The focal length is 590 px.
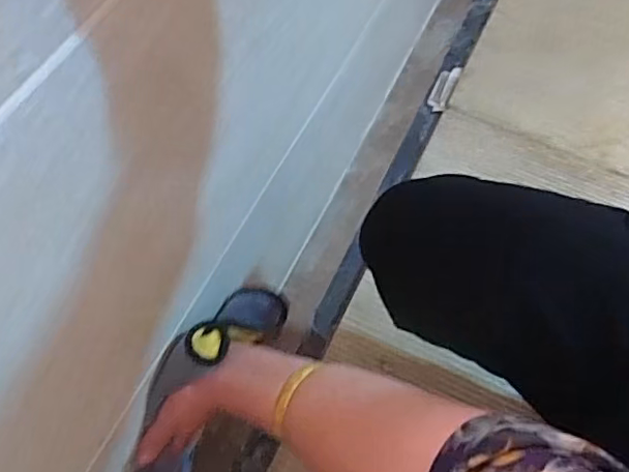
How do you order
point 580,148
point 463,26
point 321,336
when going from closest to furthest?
point 321,336 → point 580,148 → point 463,26

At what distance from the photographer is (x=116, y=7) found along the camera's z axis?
266 mm

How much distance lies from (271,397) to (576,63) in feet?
2.781

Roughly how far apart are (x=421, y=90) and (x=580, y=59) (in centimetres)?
28.0

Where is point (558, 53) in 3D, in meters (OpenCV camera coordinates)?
(0.422, -0.316, 1.013)

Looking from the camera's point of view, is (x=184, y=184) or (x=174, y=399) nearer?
(x=184, y=184)

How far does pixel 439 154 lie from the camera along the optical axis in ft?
2.995

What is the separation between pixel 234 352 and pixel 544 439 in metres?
0.268

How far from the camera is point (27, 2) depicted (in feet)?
0.718

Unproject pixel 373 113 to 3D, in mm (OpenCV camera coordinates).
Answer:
(96, -198, 947)

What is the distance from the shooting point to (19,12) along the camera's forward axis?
217mm

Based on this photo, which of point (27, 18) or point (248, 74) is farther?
point (248, 74)

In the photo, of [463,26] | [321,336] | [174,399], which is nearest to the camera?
[174,399]

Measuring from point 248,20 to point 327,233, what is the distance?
49.0 cm

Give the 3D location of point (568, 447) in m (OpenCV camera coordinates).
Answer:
(0.133, 0.111, 0.307)

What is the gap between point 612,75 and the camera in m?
0.994

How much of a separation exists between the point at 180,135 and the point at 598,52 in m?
0.884

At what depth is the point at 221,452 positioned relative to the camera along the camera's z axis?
691 mm

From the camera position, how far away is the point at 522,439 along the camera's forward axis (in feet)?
1.021

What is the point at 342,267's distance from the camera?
2.772 feet

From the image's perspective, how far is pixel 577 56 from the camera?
3.308ft

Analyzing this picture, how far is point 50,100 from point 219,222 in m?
0.262
